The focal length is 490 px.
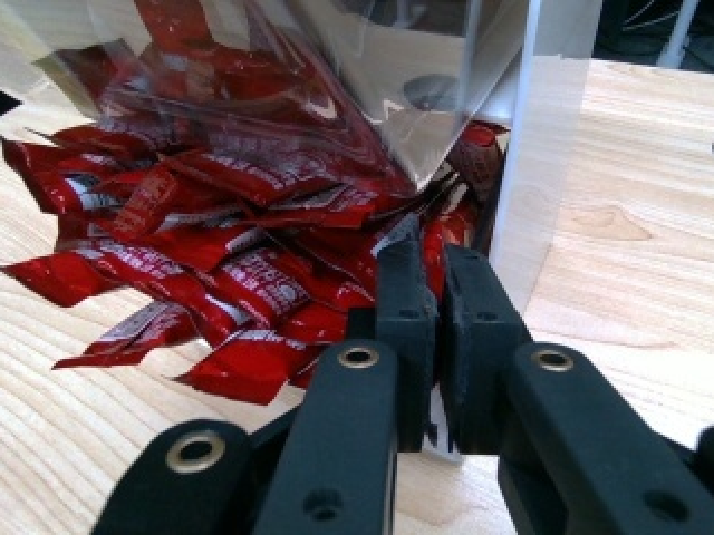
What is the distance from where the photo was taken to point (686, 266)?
22.0cm

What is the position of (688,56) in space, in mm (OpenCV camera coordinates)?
(1027, -654, 1430)

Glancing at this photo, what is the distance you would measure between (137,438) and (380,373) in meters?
0.181

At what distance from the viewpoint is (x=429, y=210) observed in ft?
0.452

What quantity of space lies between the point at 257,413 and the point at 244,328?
0.311 ft

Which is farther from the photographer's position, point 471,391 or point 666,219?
point 666,219

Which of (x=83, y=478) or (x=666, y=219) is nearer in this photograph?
(x=83, y=478)

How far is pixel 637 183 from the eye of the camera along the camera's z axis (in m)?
0.261

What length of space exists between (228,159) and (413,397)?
6.0 centimetres

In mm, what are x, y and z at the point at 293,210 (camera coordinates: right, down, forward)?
(-13, -12, 102)

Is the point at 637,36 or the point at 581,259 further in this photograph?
the point at 637,36

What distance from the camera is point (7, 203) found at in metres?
0.343

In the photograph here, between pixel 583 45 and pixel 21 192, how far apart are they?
366mm

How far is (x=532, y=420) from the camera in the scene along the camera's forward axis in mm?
64

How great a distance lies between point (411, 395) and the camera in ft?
0.266

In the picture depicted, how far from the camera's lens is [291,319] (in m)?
0.124

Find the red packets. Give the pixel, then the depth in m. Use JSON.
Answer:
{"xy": [206, 224], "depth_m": 0.128}

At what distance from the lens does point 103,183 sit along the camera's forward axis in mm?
117
